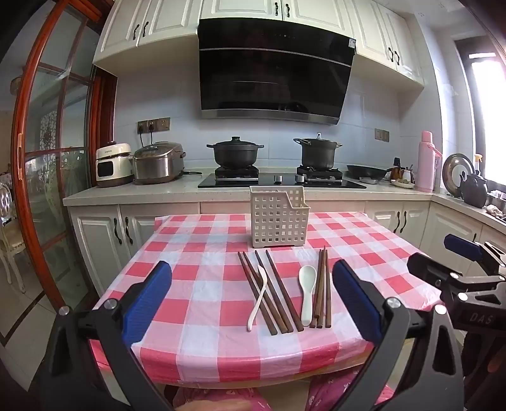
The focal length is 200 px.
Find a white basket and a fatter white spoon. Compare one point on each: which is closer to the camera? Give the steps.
White basket: pixel (278, 217), depth: about 47.9 cm
Fatter white spoon: pixel (307, 294), depth: about 30.2 cm
Comparison: 30.2 < 47.9
Answer: fatter white spoon
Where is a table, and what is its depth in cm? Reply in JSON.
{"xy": [373, 240], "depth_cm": 52.2}
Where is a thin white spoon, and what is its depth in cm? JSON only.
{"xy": [258, 301], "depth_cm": 29.7}
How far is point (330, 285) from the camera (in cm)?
34.4
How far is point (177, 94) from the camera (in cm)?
111.6
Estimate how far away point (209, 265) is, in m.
0.419
